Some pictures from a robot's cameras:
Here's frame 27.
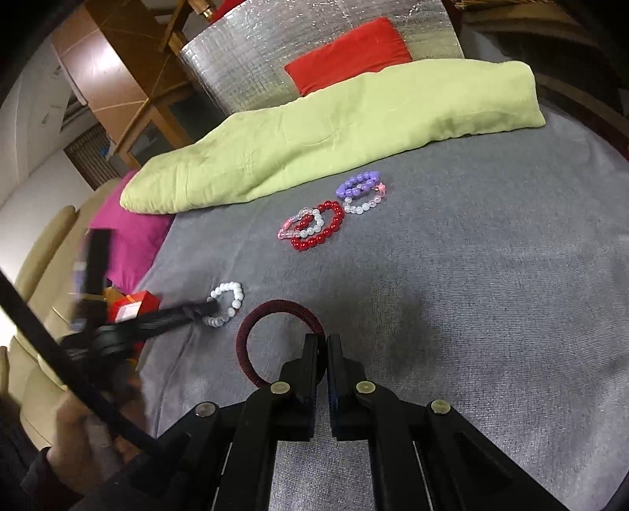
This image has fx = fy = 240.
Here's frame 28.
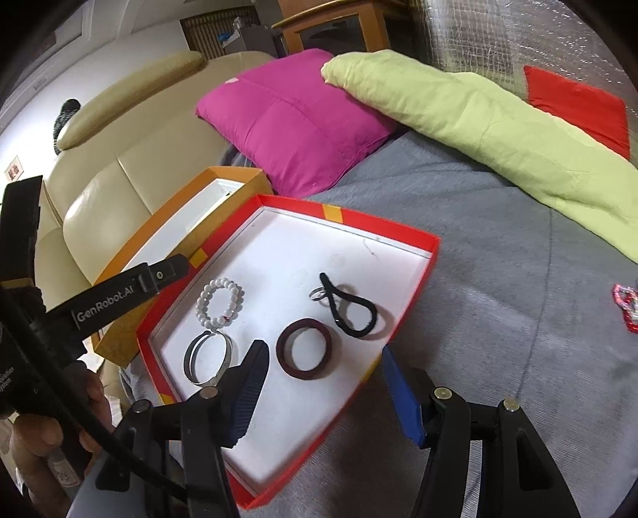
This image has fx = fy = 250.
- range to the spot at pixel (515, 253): 20.0 centimetres.
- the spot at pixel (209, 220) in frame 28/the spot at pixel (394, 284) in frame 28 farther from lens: The spot at pixel (209, 220) in frame 28.
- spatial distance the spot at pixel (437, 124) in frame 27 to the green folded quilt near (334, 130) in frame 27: 14.8 centimetres.
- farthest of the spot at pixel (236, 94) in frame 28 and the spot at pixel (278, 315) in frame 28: The spot at pixel (236, 94) in frame 28.
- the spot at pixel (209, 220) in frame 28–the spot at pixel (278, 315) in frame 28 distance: 17.1 centimetres.
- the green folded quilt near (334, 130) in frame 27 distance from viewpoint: 30.6 centimetres.
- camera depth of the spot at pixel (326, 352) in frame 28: 18.3 centimetres.
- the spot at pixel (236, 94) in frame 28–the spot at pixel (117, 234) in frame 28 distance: 37.1 centimetres.
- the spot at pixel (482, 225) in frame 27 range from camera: 16.1 centimetres.
